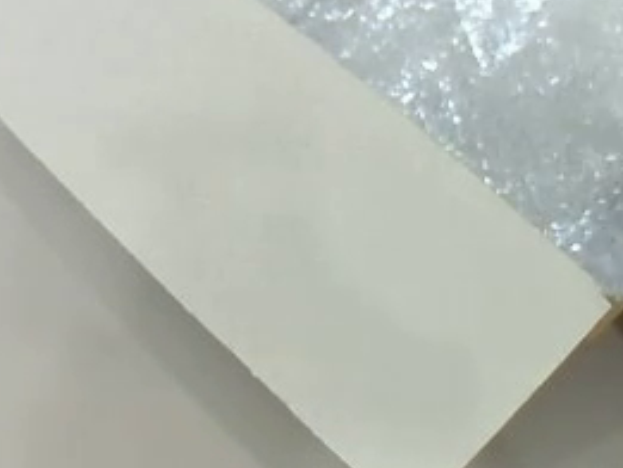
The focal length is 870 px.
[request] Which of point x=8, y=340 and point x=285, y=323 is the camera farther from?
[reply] point x=8, y=340
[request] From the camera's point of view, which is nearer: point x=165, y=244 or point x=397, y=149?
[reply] point x=397, y=149
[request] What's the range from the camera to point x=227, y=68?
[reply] approx. 14.0 in
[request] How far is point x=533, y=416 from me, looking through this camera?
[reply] approx. 15.2 in
